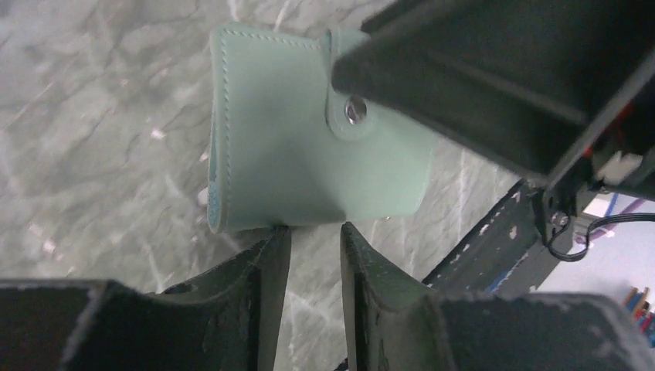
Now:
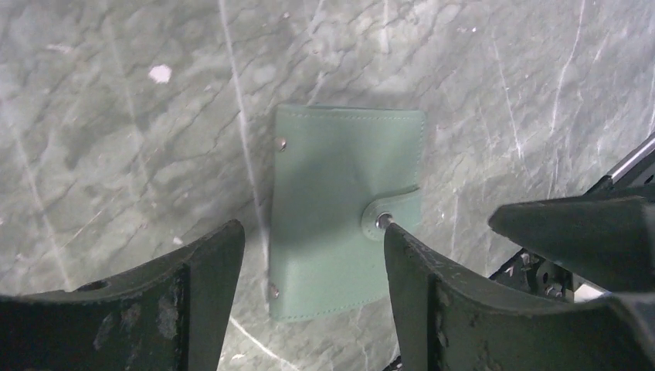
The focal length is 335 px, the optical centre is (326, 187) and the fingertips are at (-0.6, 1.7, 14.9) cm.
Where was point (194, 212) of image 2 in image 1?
[176, 97]
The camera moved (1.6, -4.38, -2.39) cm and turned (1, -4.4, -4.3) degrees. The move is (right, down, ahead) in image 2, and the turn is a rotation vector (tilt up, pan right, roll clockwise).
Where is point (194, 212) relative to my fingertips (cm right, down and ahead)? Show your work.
In image 1: (176, 97)
Lens distortion: small
Without the rotation = (176, 97) rotated by (-1, 4.4, 4.3) degrees = (213, 96)
Shift in y = 96 - 212 = -116 px
Pixels from centre = 96 - 187 = -91 px
Depth = (focal length * move down - pixels from centre * move ahead) / shift = (335 * (-4.38) - (-91) * (-2.39)) / (-116) = (-1467.3 - 217.49) / (-116) = -1684.79 / (-116) = 14.5 cm
Right of the camera = (x - centre x) * depth / focal length = (194 - 326) * 14.5 / 335 = -5.7 cm
Down from the camera = (y - centre y) * depth / focal length = (212 - 187) * 14.5 / 335 = 1.1 cm
From the fingertips = (right, down, depth) - fingertips = (-5.7, 1.1, 14.5) - (-0.6, 1.7, 14.9) = (-5.1, -0.6, -0.4) cm
Between the fingers? no
